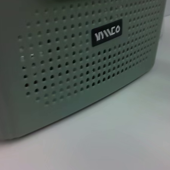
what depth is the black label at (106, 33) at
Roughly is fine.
Approx. 290 millimeters
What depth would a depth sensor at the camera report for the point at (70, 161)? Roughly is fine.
Approx. 240 millimeters
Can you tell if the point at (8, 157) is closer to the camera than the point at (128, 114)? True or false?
True
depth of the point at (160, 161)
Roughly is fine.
Approx. 239 millimeters
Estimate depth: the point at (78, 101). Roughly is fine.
Approx. 300 millimeters
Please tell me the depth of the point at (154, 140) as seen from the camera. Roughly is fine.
Approx. 268 millimeters
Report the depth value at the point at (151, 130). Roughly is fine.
Approx. 282 millimeters
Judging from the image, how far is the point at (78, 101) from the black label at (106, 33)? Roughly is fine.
Approx. 96 millimeters
